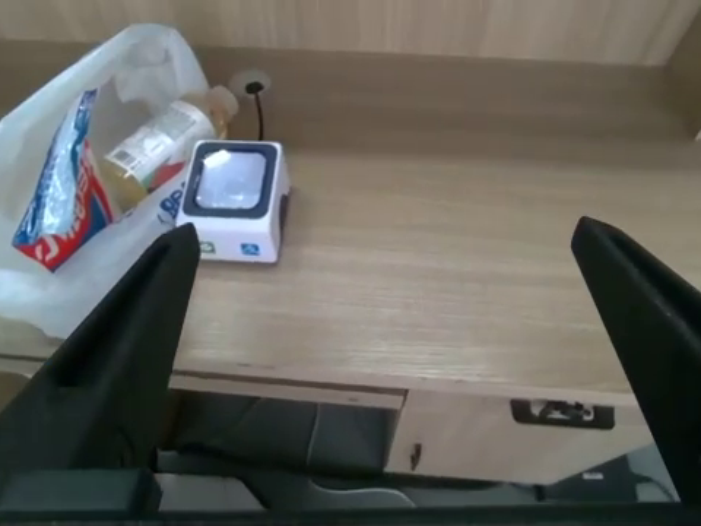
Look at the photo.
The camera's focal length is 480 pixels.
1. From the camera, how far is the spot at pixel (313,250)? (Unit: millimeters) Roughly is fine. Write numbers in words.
four hundred thirteen millimetres
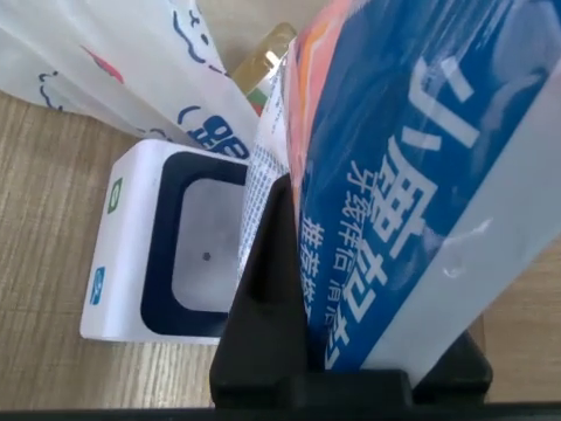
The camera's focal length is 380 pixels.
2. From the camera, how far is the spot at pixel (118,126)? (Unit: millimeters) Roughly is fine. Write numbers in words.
two hundred thirty-four millimetres
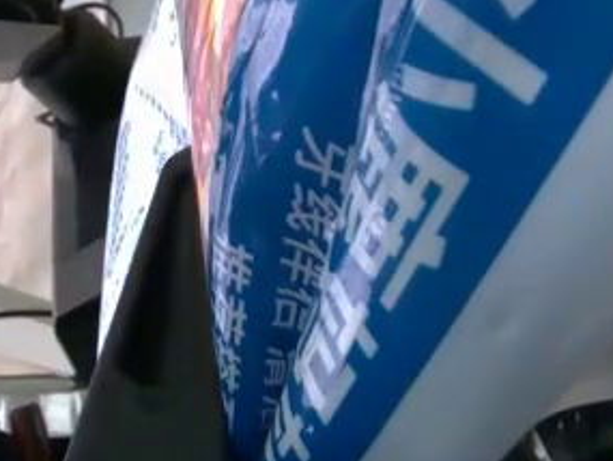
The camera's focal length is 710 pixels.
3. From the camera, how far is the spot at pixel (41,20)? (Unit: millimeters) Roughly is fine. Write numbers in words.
five hundred twenty-five millimetres
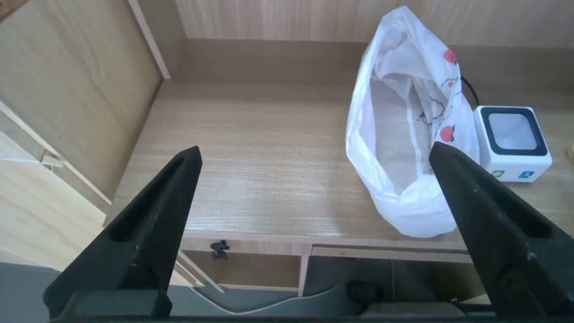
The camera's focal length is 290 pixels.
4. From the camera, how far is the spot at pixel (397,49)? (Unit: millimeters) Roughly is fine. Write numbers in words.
four hundred sixty-five millimetres
